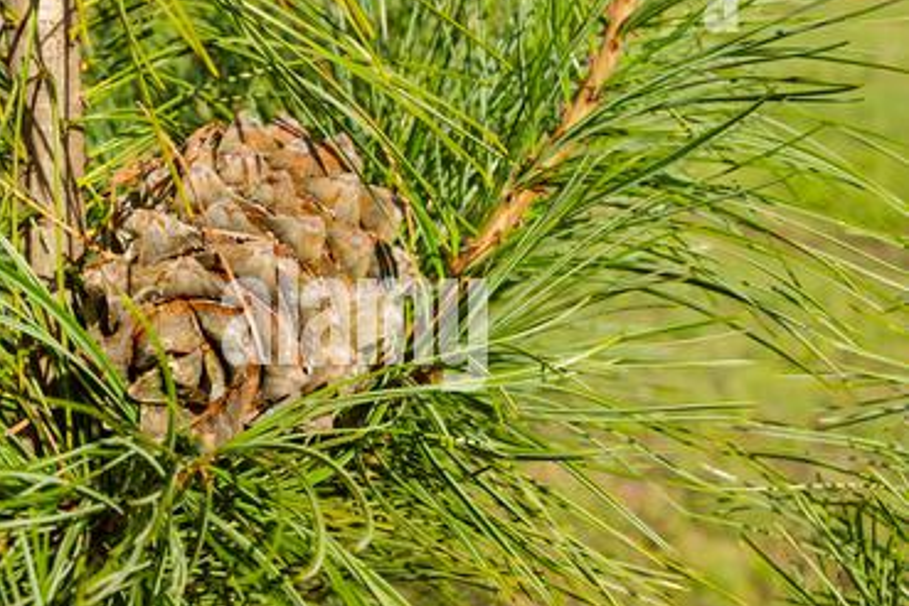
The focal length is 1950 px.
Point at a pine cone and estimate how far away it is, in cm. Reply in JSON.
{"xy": [247, 277], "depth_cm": 42.1}
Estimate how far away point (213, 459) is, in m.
0.414
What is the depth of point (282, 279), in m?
0.423
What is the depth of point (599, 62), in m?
0.496
